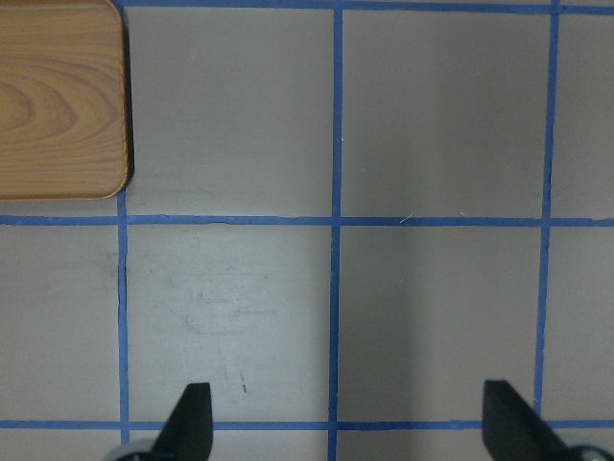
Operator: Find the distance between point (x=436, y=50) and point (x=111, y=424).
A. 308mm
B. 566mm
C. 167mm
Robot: B.
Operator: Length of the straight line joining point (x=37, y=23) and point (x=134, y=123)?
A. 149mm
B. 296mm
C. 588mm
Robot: A.
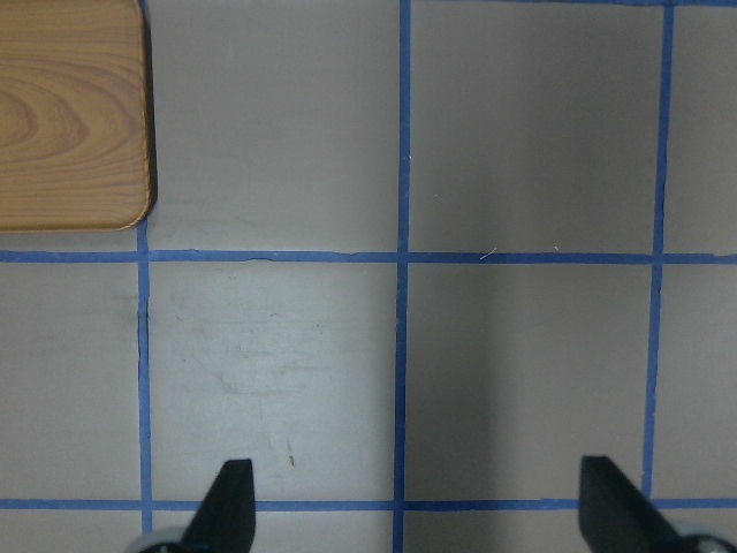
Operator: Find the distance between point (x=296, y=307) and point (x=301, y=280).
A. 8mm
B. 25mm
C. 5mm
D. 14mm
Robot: B.
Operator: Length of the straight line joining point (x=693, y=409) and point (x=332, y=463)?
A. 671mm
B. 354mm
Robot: B.
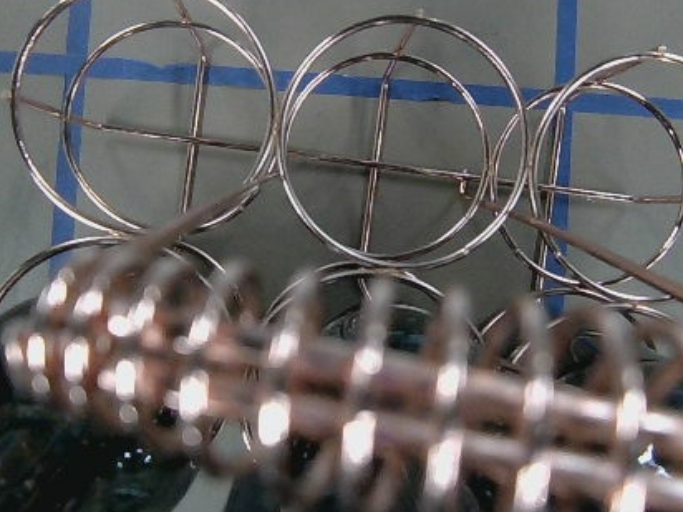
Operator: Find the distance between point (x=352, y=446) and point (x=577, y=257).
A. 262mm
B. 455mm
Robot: A.
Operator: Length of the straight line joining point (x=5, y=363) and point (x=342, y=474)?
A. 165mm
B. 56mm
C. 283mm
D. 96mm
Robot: D.
